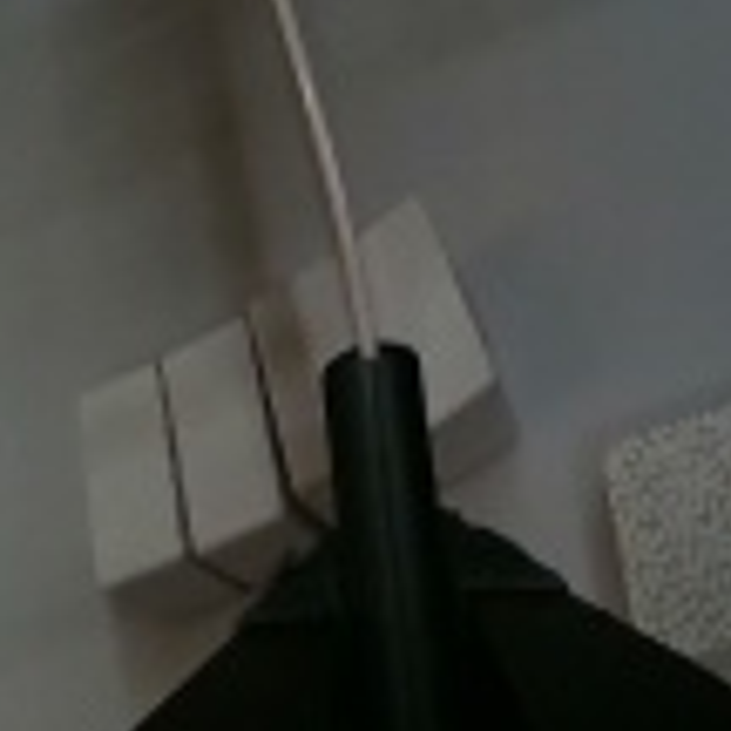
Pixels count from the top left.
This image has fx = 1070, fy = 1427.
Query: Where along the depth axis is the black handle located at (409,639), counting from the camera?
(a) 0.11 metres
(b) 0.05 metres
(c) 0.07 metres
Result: (a) 0.11 metres
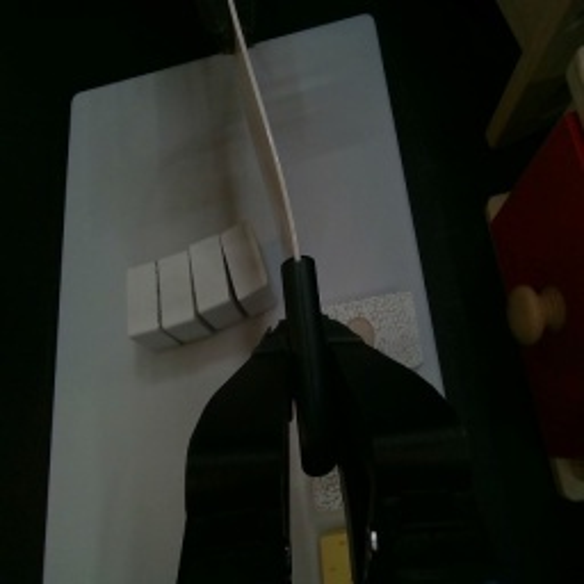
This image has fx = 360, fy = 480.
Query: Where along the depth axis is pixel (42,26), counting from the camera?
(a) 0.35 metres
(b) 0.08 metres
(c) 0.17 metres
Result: (a) 0.35 metres
